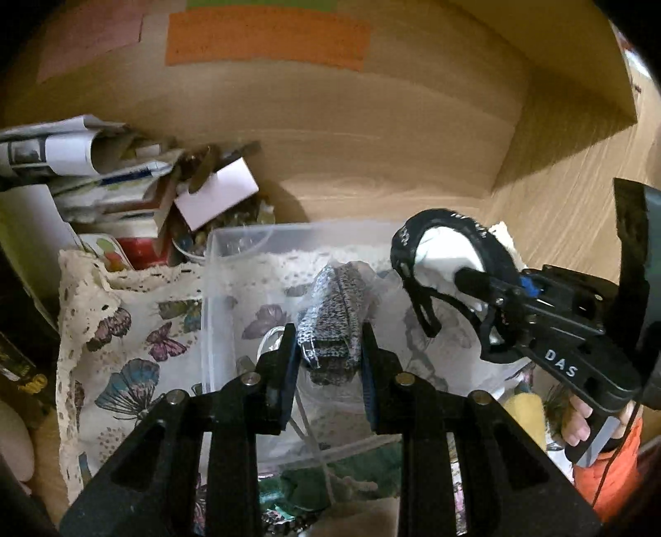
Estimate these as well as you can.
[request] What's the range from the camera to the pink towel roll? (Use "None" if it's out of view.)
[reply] None
[request] Give a pixel on the bagged grey knit roll, and its distance along the optical axis in m. (Use "None" if it's out of view.)
[reply] (x=334, y=314), 0.117 meters
